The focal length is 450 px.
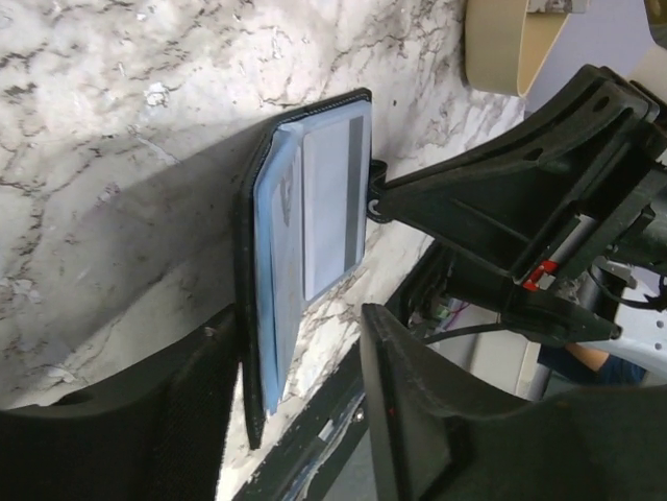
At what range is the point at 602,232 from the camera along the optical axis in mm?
210

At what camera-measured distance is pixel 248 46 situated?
16.3 cm

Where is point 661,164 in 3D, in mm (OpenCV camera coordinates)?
(133, -35, 184)

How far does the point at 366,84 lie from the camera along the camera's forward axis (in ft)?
0.783

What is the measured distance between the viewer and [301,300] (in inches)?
8.43

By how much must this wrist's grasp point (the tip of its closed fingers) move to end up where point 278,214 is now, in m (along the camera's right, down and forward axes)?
(-0.008, -0.033, 0.003)

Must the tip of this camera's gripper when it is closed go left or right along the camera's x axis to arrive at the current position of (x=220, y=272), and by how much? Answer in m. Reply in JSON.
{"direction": "left", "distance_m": 0.036}

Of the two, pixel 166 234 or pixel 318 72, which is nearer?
pixel 166 234

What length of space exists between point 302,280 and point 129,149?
0.102 meters

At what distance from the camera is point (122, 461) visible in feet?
0.195

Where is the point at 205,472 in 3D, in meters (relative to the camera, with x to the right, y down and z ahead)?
(-0.029, 0.051, 0.101)

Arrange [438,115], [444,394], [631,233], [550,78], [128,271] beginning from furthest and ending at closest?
[550,78] → [438,115] → [631,233] → [128,271] → [444,394]

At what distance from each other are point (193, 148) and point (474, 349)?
2.299 feet

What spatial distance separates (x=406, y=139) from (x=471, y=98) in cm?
12.6

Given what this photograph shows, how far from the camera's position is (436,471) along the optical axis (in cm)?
6.2

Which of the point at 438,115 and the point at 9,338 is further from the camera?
the point at 438,115

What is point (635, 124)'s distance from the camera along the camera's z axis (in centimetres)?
18.9

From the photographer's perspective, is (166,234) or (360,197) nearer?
(166,234)

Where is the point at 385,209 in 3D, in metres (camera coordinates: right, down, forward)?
(0.027, -0.022, 0.242)

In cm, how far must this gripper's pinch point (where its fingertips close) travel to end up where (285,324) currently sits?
2.7

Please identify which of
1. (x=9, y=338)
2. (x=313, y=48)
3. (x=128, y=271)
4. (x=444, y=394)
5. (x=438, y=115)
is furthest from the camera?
(x=438, y=115)

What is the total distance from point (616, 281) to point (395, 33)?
0.279m

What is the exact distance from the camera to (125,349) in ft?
0.507

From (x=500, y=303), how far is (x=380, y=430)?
336 mm

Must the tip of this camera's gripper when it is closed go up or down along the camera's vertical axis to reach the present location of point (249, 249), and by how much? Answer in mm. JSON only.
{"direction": "up", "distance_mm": 21}

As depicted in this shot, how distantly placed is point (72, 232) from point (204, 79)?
0.065 meters

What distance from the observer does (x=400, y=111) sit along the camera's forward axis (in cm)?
28.4
